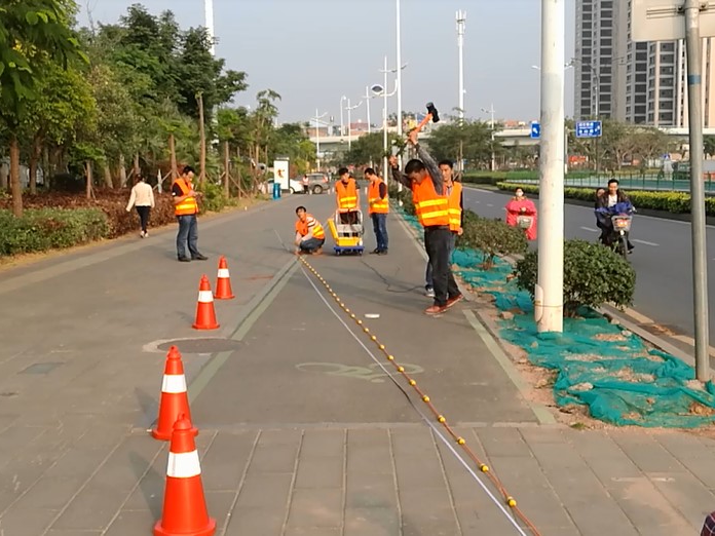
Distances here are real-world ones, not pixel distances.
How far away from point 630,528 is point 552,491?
0.50m

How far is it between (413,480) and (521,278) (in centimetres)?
491

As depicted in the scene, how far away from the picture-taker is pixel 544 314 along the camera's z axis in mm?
7729

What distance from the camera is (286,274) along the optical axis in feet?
44.2

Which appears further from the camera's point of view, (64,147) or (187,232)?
(64,147)

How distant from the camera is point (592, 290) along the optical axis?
8231 mm

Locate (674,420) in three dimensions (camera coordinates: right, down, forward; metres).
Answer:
(2.05, 0.99, 5.29)

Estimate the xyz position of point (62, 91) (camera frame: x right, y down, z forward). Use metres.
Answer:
(-6.31, -3.76, 17.00)

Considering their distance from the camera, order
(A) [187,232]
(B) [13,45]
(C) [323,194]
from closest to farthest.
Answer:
(B) [13,45]
(A) [187,232]
(C) [323,194]

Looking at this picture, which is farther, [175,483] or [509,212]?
[509,212]

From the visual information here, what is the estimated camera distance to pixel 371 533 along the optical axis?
3.71 metres

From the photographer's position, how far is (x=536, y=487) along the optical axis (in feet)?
13.9

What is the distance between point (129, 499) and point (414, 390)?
2586mm

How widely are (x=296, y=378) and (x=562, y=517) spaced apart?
3042mm

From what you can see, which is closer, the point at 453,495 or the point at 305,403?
the point at 453,495

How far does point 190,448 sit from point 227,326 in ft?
17.4

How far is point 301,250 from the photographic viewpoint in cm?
1683

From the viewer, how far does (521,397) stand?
5.89m

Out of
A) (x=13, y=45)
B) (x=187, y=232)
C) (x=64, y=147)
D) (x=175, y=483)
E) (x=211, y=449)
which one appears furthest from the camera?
(x=64, y=147)

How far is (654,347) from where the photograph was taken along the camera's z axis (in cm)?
748

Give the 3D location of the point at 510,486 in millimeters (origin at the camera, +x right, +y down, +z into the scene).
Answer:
(798, 1144, 4258)

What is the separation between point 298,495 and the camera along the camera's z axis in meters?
4.15

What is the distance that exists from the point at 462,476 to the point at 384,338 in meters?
3.77
